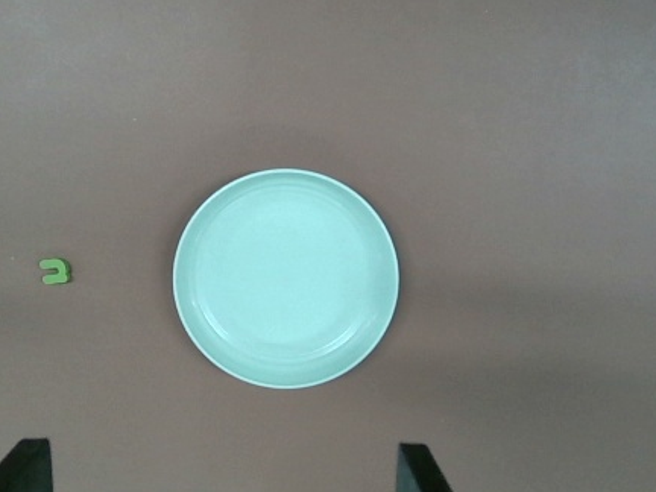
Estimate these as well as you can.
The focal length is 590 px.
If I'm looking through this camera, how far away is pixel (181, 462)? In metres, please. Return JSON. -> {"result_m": 0.570}
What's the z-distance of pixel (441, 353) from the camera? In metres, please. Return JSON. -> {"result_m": 0.561}
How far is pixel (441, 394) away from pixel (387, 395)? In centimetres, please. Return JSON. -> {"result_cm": 5.0}
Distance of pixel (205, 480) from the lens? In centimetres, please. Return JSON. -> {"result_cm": 57.5}
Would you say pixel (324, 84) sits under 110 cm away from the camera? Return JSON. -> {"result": true}
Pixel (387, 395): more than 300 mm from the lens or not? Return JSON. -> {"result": true}
